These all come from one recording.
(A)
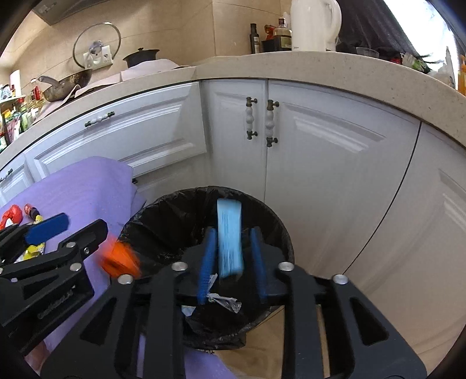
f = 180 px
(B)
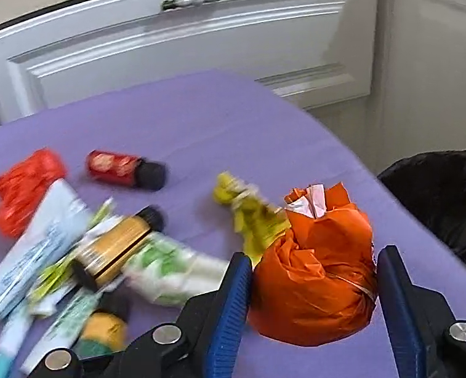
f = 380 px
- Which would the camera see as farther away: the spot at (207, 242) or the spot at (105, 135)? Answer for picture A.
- The spot at (105, 135)
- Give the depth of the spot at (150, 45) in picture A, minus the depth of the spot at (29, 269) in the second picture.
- 598mm
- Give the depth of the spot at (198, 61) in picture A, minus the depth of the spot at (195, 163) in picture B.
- 502mm
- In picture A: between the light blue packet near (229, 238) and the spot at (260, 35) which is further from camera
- The spot at (260, 35)
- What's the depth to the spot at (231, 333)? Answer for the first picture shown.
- Roughly 137mm
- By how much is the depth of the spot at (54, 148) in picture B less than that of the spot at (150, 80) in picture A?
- 157mm
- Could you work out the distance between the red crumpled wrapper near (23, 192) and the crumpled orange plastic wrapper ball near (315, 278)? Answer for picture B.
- Roughly 230mm
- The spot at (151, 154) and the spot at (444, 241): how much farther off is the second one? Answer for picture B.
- Roughly 96mm
